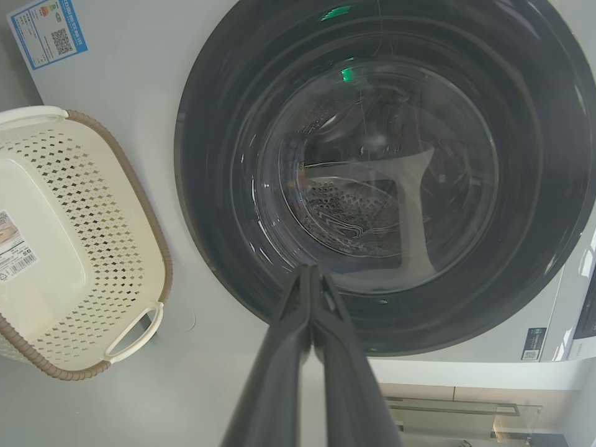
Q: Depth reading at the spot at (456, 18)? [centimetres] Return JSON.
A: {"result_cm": 26.0}
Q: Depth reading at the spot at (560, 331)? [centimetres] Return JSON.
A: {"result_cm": 37.8}
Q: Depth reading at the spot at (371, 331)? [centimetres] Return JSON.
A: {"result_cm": 40.6}
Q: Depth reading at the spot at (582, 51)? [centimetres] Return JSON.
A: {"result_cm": 23.9}
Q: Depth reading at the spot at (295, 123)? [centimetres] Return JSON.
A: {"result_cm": 36.7}
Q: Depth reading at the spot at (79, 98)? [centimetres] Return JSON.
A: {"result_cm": 38.9}
